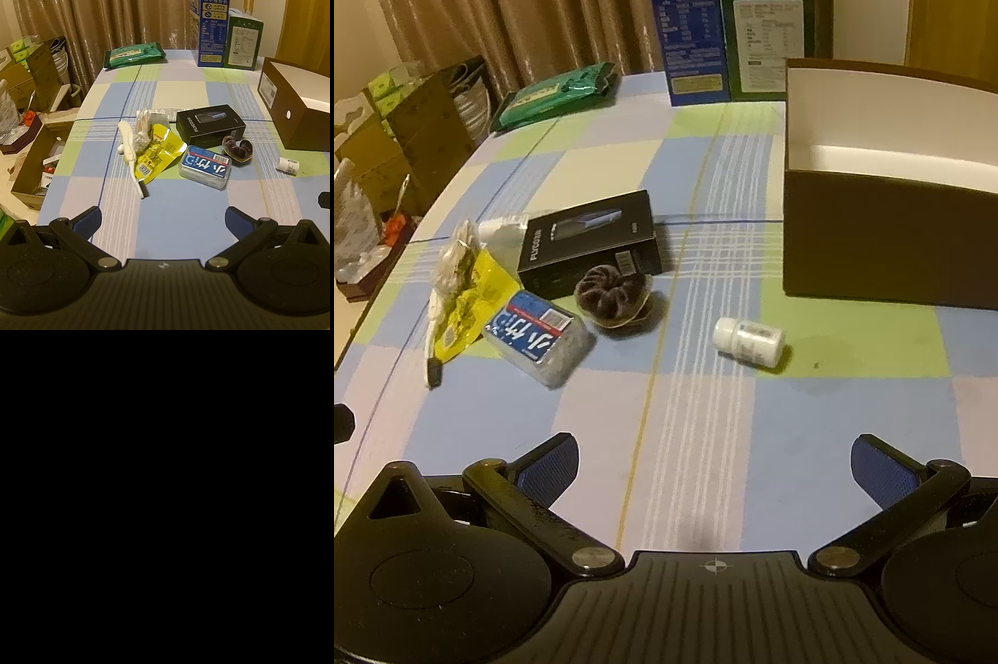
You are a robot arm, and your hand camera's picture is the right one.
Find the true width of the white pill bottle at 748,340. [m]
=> Maybe 0.030 m.
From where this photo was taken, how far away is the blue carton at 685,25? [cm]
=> About 44.1 cm from the camera.
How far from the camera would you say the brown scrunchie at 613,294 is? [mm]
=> 312 mm or so.
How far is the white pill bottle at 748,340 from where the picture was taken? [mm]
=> Roughly 294 mm.
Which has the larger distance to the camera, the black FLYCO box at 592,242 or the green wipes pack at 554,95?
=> It's the green wipes pack.
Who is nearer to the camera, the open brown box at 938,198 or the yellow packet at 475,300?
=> The nearer one is the open brown box.
